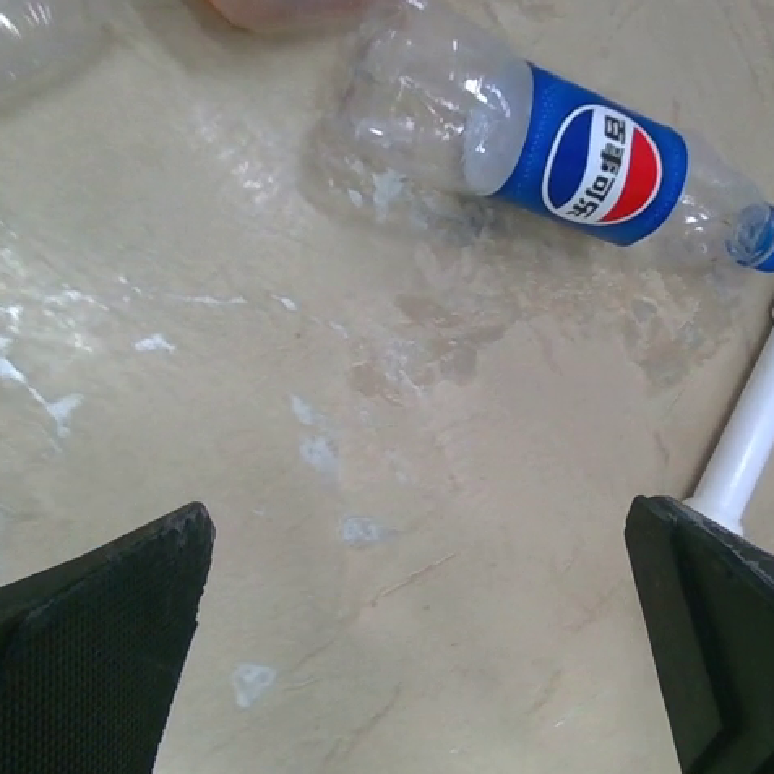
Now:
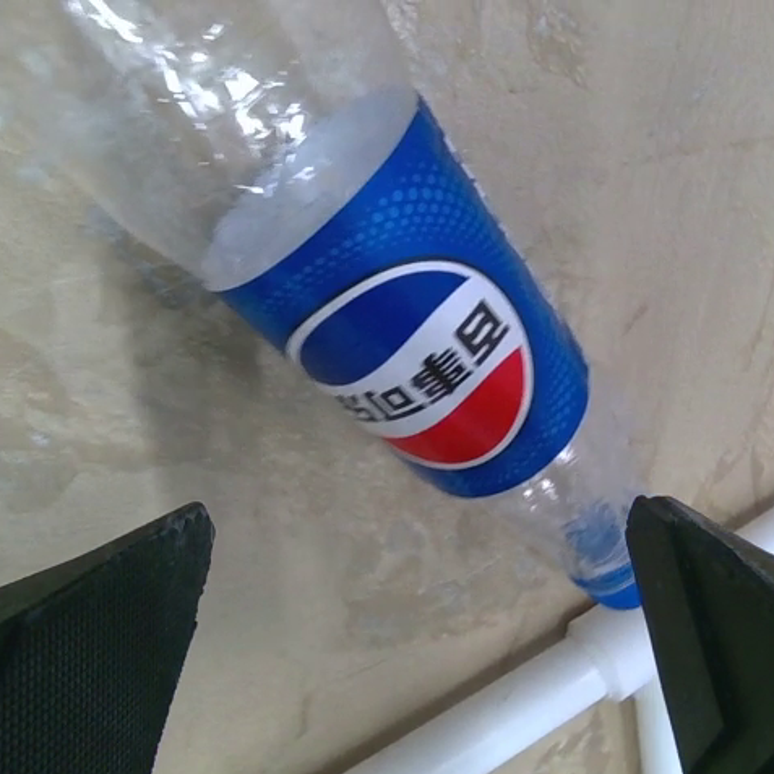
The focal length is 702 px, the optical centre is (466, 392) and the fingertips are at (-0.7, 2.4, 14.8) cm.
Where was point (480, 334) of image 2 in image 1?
[615, 130]
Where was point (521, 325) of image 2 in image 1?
[628, 117]
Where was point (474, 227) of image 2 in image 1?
[581, 89]
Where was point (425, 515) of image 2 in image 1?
[645, 290]
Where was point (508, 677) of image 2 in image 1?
[755, 370]
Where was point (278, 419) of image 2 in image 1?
[542, 275]
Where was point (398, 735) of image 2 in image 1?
[722, 438]
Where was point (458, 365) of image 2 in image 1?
[616, 148]
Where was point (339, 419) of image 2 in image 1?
[567, 257]
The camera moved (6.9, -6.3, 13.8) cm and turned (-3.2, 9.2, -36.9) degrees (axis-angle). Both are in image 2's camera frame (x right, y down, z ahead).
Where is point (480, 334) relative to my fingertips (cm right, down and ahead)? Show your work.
Same point in image 1: (615, 130)
Lens distortion: small
Corrected for the turn = (615, 130) rotated by (3.2, -9.2, 36.9) degrees = (645, 204)
Shift in x = 645 - 480 = 165 px
Pixels from centre = 645 - 466 = 179 px
Depth = (focal length * move right - pixels from centre * move ahead) / shift = (702 * 6.9 - 179 * 13.8) / 165 = (4843.8 - 2470.2) / 165 = 2373.6 / 165 = 14.4 cm
Right of the camera = (x - centre x) * depth / focal length = (480 - 466) * 14.4 / 702 = 0.3 cm
Down from the camera = (y - centre y) * depth / focal length = (334 - 392) * 14.4 / 702 = -1.2 cm
From the fingertips = (right, down, depth) - fingertips = (0.3, -1.2, 14.4) - (-0.7, 2.4, 14.8) = (1.0, -3.6, -0.4) cm
Is that point where the fingertips would close? no
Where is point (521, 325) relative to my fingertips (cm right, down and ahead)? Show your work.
Same point in image 1: (628, 117)
Lens distortion: small
Corrected for the turn = (628, 117) rotated by (3.2, -9.2, 36.9) degrees = (662, 202)
Shift in x = 662 - 521 = 141 px
Pixels from centre = 662 - 466 = 196 px
Depth = (focal length * move right - pixels from centre * move ahead) / shift = (702 * 6.9 - 196 * 13.8) / 141 = (4843.8 - 2704.8) / 141 = 2139 / 141 = 15.2 cm
Right of the camera = (x - centre x) * depth / focal length = (521 - 466) * 15.2 / 702 = 1.2 cm
Down from the camera = (y - centre y) * depth / focal length = (325 - 392) * 15.2 / 702 = -1.5 cm
From the fingertips = (right, down, depth) - fingertips = (1.2, -1.5, 15.2) - (-0.7, 2.4, 14.8) = (1.9, -3.9, 0.4) cm
Is that point where the fingertips would close? no
